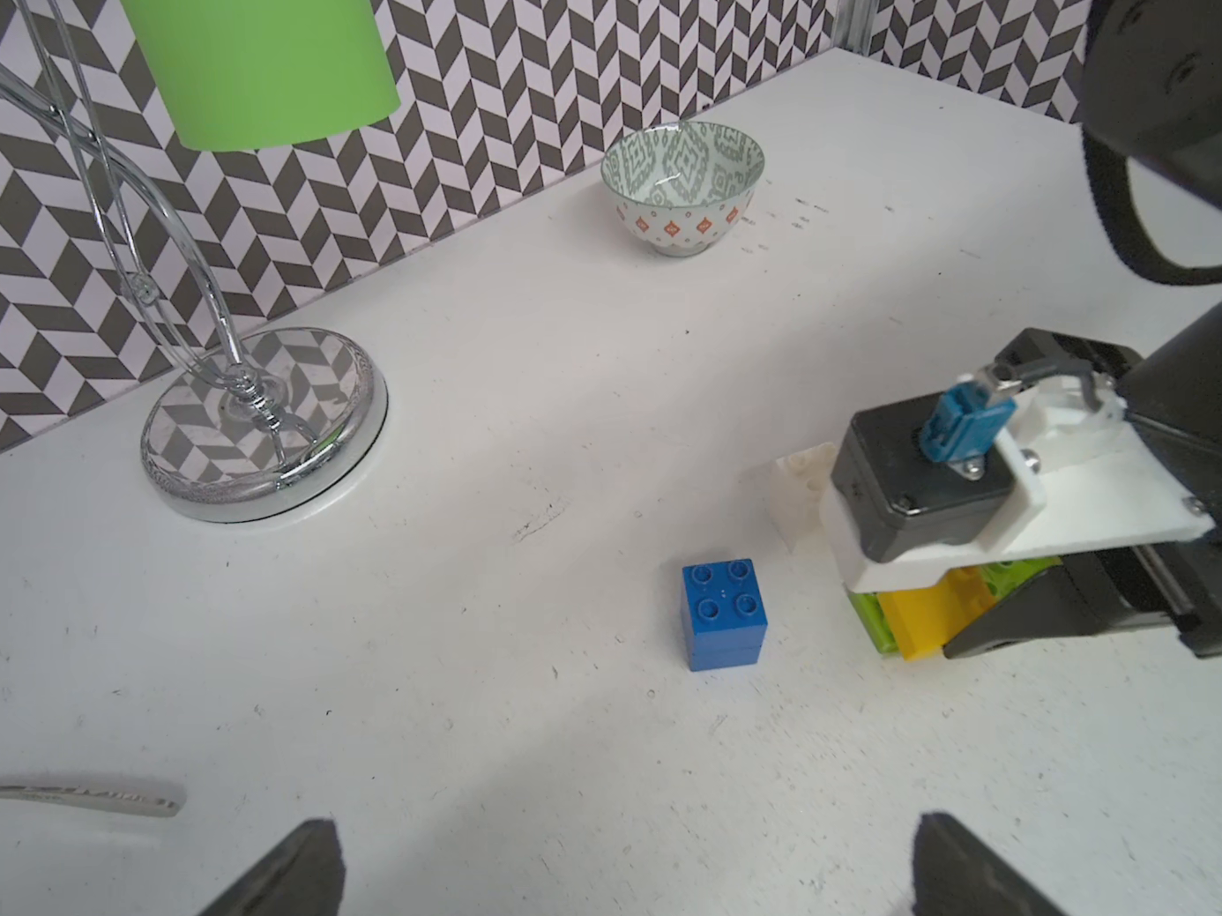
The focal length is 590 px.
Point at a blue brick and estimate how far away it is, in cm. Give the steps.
Location: (723, 618)
Endpoints: (683, 619), (764, 608)
Apparent size = sqrt((764 - 683)**2 + (619 - 608)**2) = 82 px
Actual size ~ 3.3 cm
Depth = focal length * actual size / apparent size = 590 * 3.3 / 82 = 23.7 cm
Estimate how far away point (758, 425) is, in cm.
34.8
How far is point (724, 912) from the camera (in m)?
0.218
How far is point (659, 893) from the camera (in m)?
0.223
